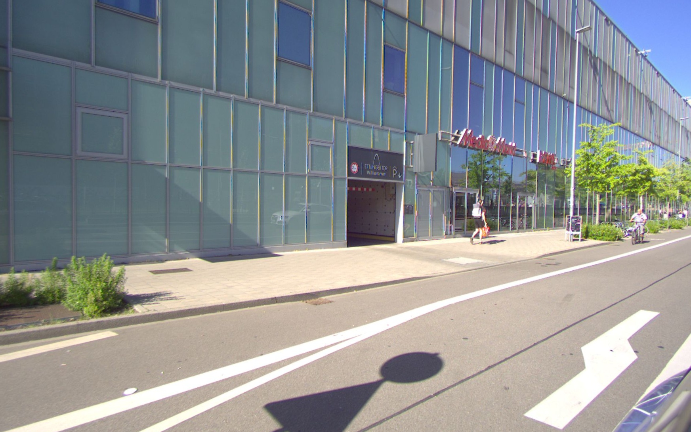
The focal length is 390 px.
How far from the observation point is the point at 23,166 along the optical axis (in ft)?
27.0

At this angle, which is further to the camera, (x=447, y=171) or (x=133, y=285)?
(x=447, y=171)

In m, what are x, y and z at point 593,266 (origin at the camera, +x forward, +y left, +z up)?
(11.80, -7.25, -1.41)

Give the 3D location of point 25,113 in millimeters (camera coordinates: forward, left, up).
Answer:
(8183, 6895, 2119)

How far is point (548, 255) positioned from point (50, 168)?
15.8 meters

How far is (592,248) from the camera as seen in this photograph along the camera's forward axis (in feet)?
56.5

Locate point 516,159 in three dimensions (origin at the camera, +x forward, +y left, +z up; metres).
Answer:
(23.60, -10.04, 3.20)

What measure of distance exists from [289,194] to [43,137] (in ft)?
21.8

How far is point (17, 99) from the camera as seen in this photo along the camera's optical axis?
8086 millimetres

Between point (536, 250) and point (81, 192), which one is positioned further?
point (536, 250)

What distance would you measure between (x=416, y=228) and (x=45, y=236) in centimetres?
1318

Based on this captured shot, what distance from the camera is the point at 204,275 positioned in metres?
8.50

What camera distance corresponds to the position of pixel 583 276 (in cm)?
995

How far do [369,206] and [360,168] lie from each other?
4.20 m

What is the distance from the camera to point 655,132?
153 ft

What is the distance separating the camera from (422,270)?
10.4 m

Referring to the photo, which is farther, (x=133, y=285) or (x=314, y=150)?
(x=314, y=150)

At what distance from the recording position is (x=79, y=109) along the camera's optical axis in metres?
8.84

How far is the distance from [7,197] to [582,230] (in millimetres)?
22457

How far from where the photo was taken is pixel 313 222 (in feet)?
44.7

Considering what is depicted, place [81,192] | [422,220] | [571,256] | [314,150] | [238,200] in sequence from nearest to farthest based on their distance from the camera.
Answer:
[81,192] → [238,200] → [314,150] → [571,256] → [422,220]

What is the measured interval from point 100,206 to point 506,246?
14.3m

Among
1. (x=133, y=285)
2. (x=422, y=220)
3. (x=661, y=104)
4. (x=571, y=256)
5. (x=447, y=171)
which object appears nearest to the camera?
(x=133, y=285)
